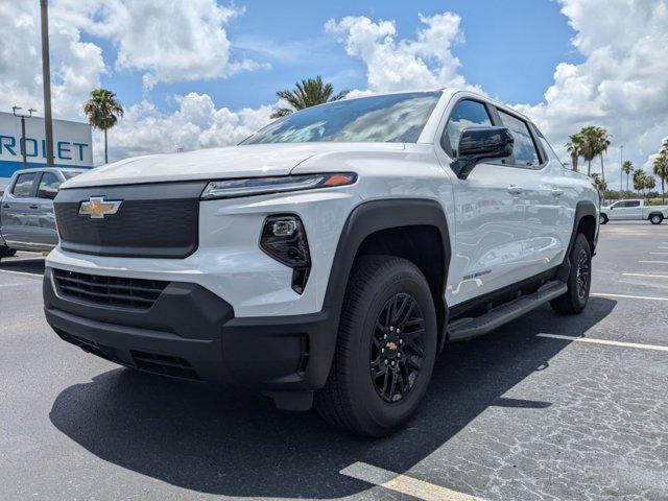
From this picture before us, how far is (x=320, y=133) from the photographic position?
3.59 meters

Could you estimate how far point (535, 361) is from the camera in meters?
4.06

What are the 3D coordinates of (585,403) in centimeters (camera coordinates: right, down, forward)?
(143, 87, 323)

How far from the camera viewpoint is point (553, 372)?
150 inches

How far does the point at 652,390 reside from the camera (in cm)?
344

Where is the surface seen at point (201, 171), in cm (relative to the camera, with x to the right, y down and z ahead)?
(-56, -33, 240)

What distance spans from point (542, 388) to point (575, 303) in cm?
239

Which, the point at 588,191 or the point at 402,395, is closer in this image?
the point at 402,395

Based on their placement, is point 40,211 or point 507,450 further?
point 40,211

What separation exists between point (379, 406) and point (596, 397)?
59.8 inches

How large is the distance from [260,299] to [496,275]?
6.69ft

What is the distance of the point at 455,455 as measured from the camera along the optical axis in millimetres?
2572

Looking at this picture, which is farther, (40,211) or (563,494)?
(40,211)

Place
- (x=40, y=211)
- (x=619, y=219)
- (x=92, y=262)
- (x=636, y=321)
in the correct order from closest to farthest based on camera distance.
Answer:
1. (x=92, y=262)
2. (x=636, y=321)
3. (x=40, y=211)
4. (x=619, y=219)

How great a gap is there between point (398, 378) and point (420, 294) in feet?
1.41

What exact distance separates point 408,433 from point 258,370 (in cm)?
97

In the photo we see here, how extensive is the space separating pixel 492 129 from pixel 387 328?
1.28 metres

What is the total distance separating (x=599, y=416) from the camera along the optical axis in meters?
3.03

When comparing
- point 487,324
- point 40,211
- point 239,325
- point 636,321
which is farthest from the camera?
point 40,211

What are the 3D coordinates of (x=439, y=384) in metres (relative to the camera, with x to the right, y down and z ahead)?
(0.67, 0.84, 3.55)

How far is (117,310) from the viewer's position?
2.50 meters

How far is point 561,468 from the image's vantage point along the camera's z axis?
2.46 metres

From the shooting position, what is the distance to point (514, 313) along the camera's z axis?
3902 millimetres
